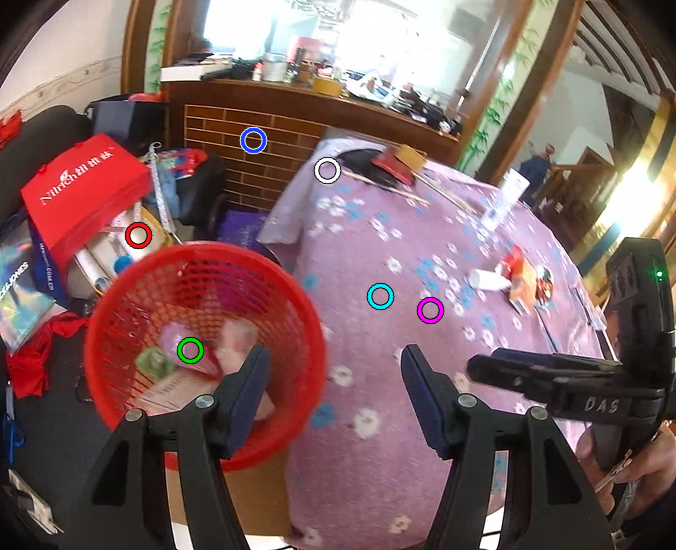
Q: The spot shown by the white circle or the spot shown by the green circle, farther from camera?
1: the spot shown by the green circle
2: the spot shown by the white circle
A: 2
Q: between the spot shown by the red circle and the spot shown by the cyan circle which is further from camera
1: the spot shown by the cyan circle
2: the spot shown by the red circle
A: 2
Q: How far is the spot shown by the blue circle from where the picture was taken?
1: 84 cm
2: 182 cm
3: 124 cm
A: 1
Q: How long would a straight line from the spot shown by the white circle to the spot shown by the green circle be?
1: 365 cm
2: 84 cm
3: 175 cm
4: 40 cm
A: 4
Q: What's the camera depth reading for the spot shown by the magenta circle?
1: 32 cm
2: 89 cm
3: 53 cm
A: 1
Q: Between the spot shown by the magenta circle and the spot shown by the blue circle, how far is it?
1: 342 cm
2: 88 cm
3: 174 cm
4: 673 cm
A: 2
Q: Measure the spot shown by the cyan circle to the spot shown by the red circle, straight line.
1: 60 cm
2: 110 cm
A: 1
